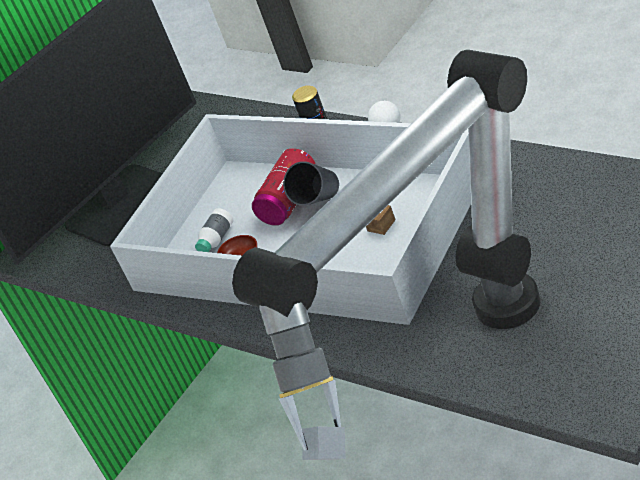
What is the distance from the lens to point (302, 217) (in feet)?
8.887

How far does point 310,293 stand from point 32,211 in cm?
91.3

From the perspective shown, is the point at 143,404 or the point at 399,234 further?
the point at 143,404

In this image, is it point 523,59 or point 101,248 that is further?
point 523,59

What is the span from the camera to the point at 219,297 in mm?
2590

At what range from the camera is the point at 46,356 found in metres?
3.088

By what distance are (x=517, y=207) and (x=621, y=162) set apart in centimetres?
21.1

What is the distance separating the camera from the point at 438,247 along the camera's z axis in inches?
97.77

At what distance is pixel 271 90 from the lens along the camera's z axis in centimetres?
441.9

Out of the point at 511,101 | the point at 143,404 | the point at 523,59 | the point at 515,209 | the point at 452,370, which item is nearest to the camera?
the point at 511,101

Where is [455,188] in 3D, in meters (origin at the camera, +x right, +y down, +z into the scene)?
(0.248, -0.094, 2.527)

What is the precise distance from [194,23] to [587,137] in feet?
5.526

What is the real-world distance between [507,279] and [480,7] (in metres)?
2.327

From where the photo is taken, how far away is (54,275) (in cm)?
281.0

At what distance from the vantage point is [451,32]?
4363 millimetres

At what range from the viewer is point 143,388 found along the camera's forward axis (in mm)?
3373

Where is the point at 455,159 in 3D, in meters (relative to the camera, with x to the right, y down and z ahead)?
(0.247, -0.147, 2.517)
